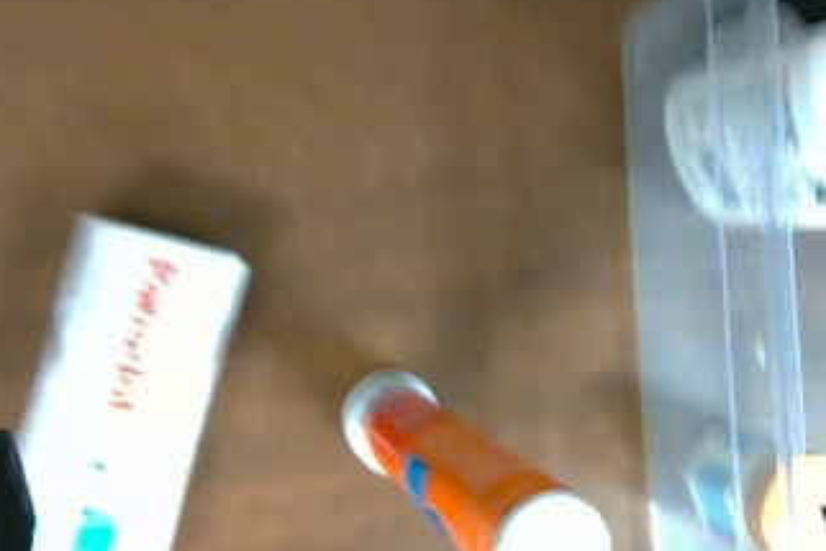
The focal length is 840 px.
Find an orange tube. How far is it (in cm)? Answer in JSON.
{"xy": [524, 526], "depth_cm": 17.7}
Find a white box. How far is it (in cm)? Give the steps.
Location: (147, 303)
Edge pixels: (26, 411), (194, 457)
Span in pixels = sqrt((194 - 26)**2 + (457 - 411)**2) = 174 px
Actual span ~ 5.2 cm
Distance from the camera = focal length * actual span / span in pixels = 840 * 5.2 / 174 = 25.1 cm
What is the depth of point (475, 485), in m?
0.198
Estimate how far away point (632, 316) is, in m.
0.340
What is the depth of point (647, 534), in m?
0.335
